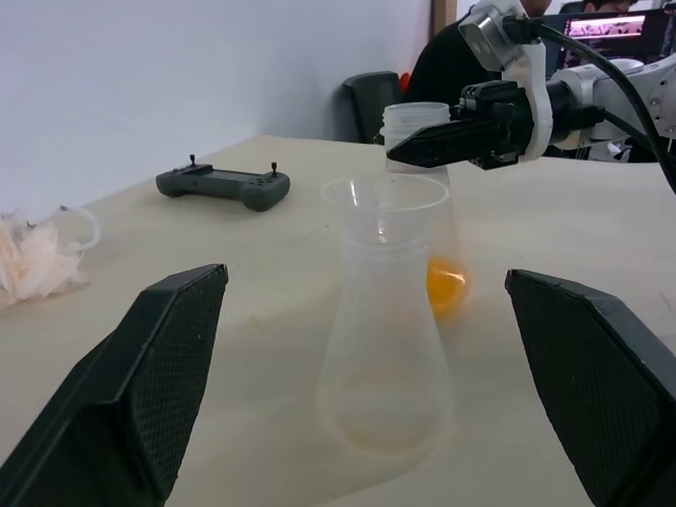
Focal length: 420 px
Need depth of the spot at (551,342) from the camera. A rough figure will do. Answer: 3 inches
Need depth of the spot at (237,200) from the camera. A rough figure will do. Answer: 24 inches
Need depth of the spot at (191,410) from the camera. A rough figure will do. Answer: 3 inches
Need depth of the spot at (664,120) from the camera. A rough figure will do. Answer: 11 inches
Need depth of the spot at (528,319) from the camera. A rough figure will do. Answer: 4 inches
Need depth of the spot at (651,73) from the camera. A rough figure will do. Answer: 11 inches
